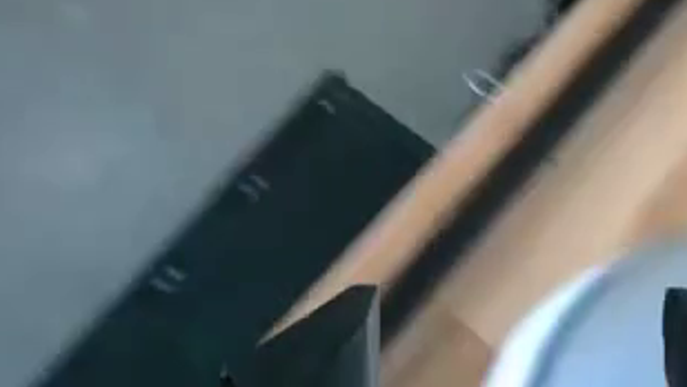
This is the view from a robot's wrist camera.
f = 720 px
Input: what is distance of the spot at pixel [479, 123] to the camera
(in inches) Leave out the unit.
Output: 14.7
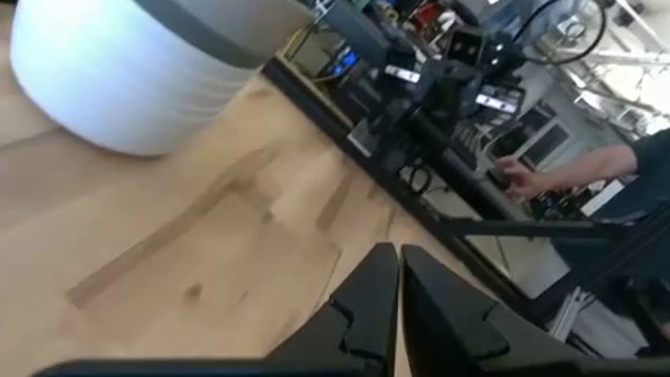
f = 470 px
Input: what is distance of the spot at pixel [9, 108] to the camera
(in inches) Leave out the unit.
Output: 10.0
